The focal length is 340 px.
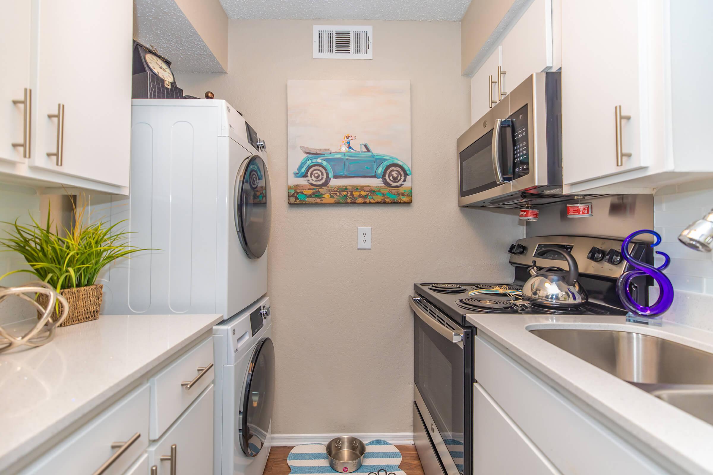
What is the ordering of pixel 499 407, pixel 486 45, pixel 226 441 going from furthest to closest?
pixel 486 45 > pixel 226 441 > pixel 499 407

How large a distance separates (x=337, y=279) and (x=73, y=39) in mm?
1587

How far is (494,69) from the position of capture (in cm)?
178

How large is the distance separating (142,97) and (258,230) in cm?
72

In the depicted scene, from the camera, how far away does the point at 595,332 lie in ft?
3.70

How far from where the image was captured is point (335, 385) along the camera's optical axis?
83.7 inches

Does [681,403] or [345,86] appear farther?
[345,86]

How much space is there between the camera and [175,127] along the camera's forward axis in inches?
53.4

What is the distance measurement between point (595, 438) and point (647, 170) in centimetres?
71

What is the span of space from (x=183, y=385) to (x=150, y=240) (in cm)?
63

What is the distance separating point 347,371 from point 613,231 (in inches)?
62.4

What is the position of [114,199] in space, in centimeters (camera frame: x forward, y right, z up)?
(136, -96, 15)

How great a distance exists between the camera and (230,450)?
1.34 m

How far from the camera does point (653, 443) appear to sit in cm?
51

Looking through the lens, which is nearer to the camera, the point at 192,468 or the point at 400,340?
the point at 192,468

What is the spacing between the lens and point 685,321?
1117mm

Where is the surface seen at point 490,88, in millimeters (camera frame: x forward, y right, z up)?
(1763, 693, 771)

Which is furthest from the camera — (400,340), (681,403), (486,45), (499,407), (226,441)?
(400,340)

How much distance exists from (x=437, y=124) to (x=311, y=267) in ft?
3.97

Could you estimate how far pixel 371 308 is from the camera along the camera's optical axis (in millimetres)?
2143

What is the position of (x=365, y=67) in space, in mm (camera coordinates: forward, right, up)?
(2148, 57, 1071)

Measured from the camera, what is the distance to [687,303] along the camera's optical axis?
44.0 inches
